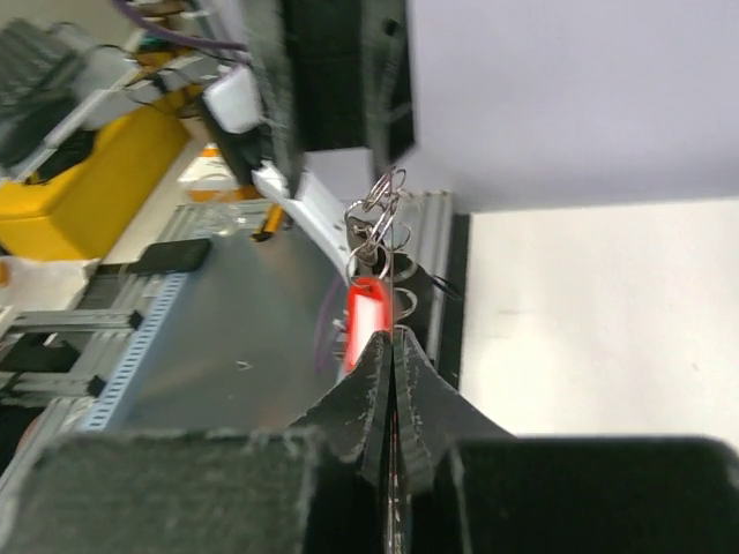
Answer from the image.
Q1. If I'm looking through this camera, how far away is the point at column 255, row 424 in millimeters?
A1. 658 mm

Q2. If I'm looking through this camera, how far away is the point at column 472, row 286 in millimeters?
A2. 720 mm

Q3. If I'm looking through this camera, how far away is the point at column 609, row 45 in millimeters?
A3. 654 mm

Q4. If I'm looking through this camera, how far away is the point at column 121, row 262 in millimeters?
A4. 2367 mm

